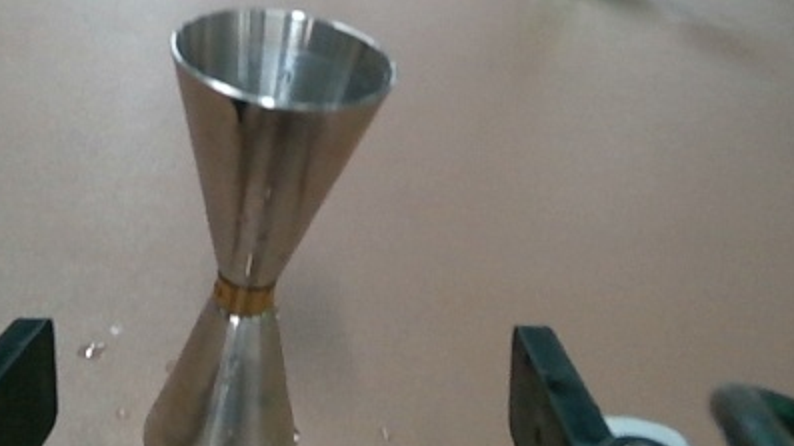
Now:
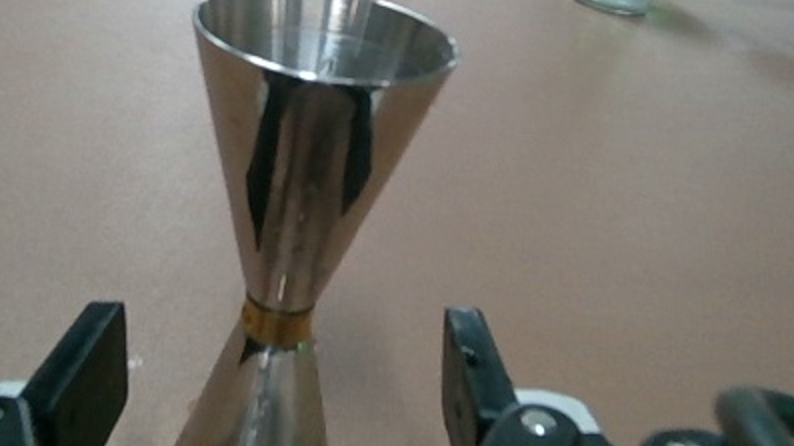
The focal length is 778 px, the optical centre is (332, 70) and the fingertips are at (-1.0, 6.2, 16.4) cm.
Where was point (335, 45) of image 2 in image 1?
[292, 60]
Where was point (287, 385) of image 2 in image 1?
[253, 347]
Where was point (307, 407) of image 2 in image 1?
[270, 365]
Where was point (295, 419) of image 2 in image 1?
[260, 376]
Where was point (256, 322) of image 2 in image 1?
[227, 296]
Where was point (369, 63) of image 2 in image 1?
[321, 79]
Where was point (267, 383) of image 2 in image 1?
[236, 346]
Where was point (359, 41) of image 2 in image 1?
[313, 56]
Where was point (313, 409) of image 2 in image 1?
[275, 367]
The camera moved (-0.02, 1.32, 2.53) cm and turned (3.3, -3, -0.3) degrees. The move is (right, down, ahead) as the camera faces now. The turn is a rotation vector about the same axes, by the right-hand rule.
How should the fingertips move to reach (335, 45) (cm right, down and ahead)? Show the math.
Same point in image 1: (292, 60)
Lens distortion: small
With the camera's turn undone = (292, 60) rotated by (-3.3, 3, 0.3) degrees = (333, 105)
Disparity in y = 105 - 45 = 60 px
Pixels from centre = 105 - 70 = 35 px
Depth = (focal length * move down - pixels from centre * move ahead) / disparity = (778 * 1.32 - 35 * 2.53) / 60 = (1026.96 - 88.55) / 60 = 938.41 / 60 = 15.6 cm
Right of the camera = (x - centre x) * depth / focal length = (335 - 332) * 15.6 / 778 = 0.1 cm
Down from the camera = (y - centre y) * depth / focal length = (45 - 70) * 15.6 / 778 = -0.5 cm
From the fingertips = (right, down, depth) - fingertips = (0.1, -0.5, 15.6) - (-1.0, 6.2, 16.4) = (1.1, -6.7, -0.8) cm
Between the fingers? no
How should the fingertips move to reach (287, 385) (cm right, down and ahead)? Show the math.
Same point in image 1: (253, 347)
Lens distortion: small
With the camera's turn undone = (253, 347) rotated by (-3.3, 3, 0.3) degrees = (291, 397)
Disparity in y = 397 - 385 = 12 px
Pixels from centre = 397 - 70 = 327 px
Depth = (focal length * move down - pixels from centre * move ahead) / disparity = (778 * 1.32 - 327 * 2.53) / 12 = (1026.96 - 827.31) / 12 = 199.65 / 12 = 16.6 cm
Right of the camera = (x - centre x) * depth / focal length = (287 - 332) * 16.6 / 778 = -1.0 cm
Down from the camera = (y - centre y) * depth / focal length = (385 - 70) * 16.6 / 778 = 6.7 cm
From the fingertips = (right, down, depth) - fingertips = (-1.0, 6.7, 16.6) - (-1.0, 6.2, 16.4) = (0.0, 0.5, 0.2) cm
Between the fingers? yes
